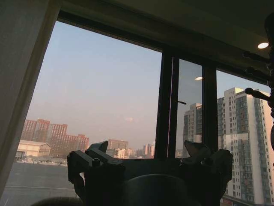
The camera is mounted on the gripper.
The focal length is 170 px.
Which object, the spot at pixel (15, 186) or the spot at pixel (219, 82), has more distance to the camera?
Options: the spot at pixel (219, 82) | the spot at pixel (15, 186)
the spot at pixel (219, 82)

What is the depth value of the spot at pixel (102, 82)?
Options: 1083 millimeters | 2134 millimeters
1083 millimeters

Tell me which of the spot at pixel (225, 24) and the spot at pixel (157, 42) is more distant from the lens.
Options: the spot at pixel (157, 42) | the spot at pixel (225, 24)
the spot at pixel (157, 42)

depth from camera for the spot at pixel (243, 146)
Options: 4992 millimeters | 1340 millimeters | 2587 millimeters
1340 millimeters

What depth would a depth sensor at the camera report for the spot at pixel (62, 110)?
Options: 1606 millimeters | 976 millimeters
976 millimeters

